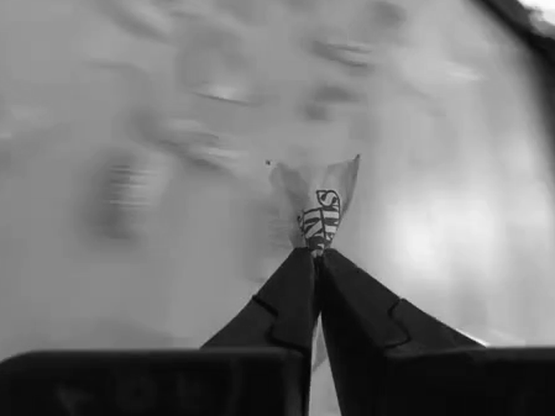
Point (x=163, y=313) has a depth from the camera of 180 mm.
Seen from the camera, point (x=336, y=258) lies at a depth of 98 mm.
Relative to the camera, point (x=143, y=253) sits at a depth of 184 mm.
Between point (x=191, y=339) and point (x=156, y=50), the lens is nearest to point (x=191, y=339).
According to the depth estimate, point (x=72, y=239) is 170 mm from the camera.
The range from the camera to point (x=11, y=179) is 166 mm.
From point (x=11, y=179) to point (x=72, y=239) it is 34 mm.
